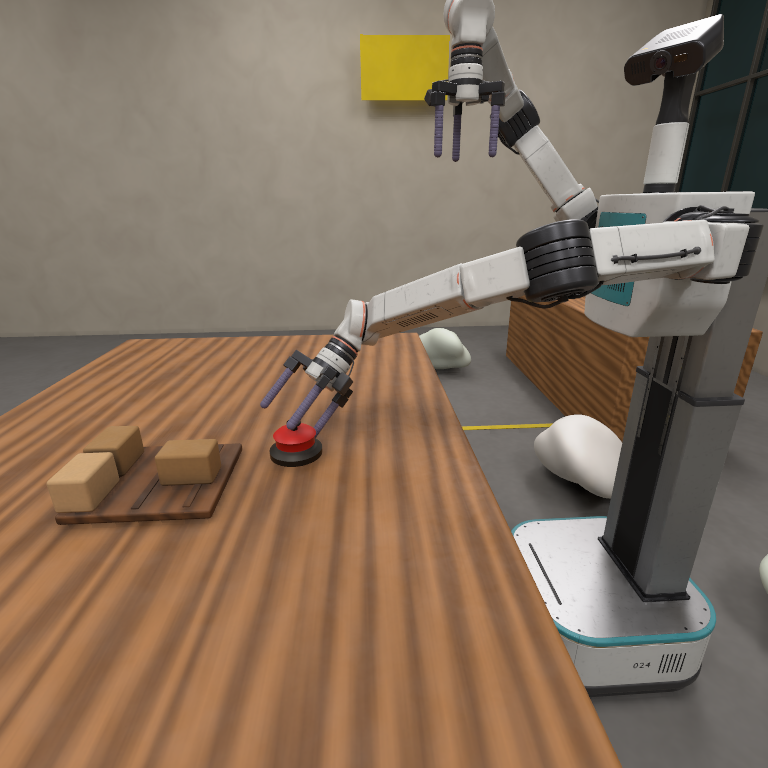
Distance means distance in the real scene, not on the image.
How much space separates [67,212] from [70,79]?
116.9 centimetres

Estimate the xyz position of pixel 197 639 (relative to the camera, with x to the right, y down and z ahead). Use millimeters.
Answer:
(-215, 295, 525)

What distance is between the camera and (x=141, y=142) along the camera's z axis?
4343 millimetres

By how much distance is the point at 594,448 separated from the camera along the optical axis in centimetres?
198.1

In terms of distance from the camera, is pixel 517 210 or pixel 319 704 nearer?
pixel 319 704

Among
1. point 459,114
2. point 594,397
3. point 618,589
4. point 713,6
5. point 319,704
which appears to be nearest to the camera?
point 319,704

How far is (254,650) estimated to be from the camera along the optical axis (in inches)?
20.15

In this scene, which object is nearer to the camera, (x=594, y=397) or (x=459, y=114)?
(x=459, y=114)

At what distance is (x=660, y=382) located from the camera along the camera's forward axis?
1.196 meters

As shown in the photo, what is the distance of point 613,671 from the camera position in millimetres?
1218

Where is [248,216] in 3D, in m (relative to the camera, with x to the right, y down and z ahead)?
(-1.380, -1.706, 4.637)

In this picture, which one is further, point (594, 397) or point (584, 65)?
point (584, 65)

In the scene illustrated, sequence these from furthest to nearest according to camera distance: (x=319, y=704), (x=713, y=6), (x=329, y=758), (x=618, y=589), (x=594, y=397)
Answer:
(x=713, y=6)
(x=594, y=397)
(x=618, y=589)
(x=319, y=704)
(x=329, y=758)

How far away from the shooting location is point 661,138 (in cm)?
95.3

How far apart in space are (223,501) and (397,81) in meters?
4.527

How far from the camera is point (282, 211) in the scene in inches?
182.58

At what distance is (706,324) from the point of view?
3.256 feet

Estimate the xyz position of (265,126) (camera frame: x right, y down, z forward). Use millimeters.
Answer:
(-1132, -2461, 4352)

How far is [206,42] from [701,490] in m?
5.043

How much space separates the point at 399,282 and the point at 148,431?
419.7 cm

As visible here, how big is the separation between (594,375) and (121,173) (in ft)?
15.194

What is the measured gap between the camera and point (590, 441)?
2004mm

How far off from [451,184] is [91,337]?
13.573 feet
